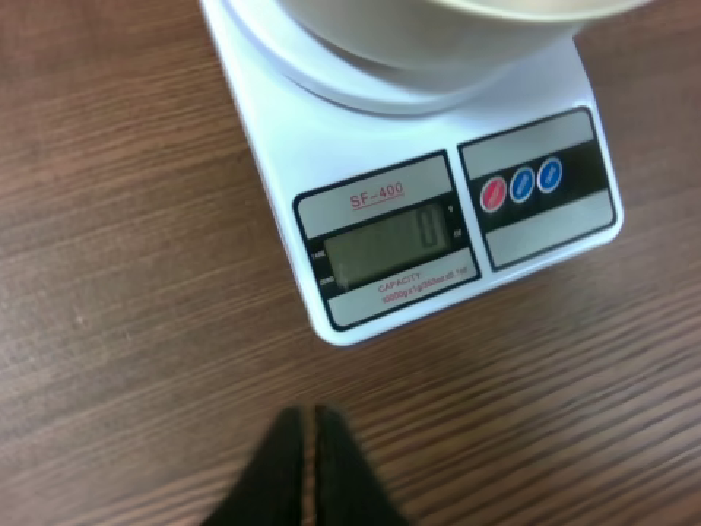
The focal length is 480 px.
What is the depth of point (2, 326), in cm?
17.9
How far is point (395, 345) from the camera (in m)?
0.21
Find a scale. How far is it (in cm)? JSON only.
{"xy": [437, 174], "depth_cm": 19.3}
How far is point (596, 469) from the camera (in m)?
0.22
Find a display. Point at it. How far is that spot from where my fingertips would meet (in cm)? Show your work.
Where the fingertips would meet: pixel (312, 432), depth ~ 9.5 cm
Display: pixel (381, 247), depth ~ 18.8 cm
Ahead = object depth - fingertip depth = 18.8 - 9.5 = 9.3 cm
Right of the fingertips ~ 2.7 cm
Down from the fingertips ~ -4.0 cm
Straight-line distance = sqrt(ahead**2 + right**2 + down**2) = sqrt(9.3**2 + 2.7**2 + (-4.0)**2) = 10.5 cm
